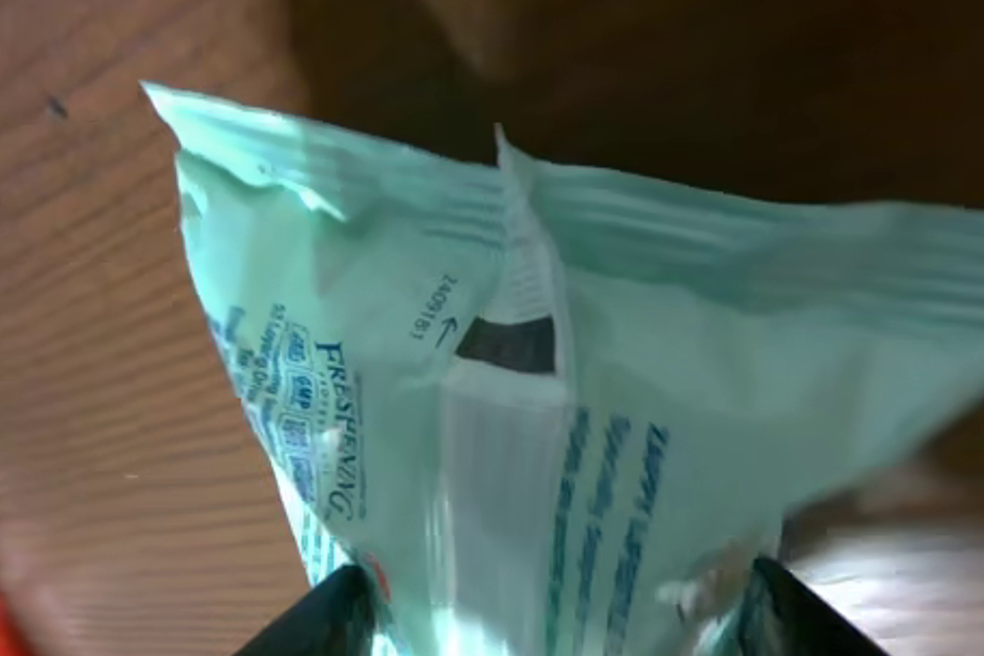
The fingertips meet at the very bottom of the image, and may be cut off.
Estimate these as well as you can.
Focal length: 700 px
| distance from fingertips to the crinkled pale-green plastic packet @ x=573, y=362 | 4 centimeters |
